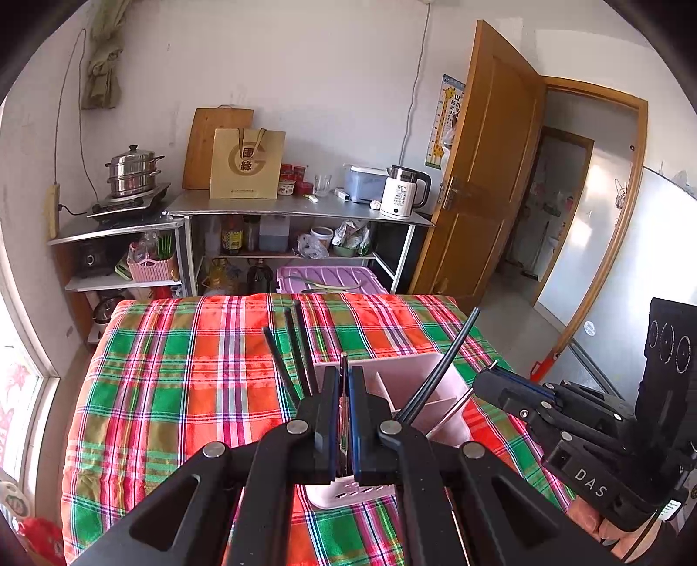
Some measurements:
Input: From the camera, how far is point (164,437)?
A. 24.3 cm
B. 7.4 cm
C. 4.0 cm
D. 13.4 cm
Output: A.
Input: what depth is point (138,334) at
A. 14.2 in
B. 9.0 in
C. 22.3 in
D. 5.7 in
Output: A.
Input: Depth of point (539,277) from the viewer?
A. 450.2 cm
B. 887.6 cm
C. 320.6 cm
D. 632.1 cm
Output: C.
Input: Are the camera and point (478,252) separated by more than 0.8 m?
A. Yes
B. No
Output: A.
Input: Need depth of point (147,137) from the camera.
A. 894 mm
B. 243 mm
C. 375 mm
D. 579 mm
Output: A.
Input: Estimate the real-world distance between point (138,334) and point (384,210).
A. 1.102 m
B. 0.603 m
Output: A.
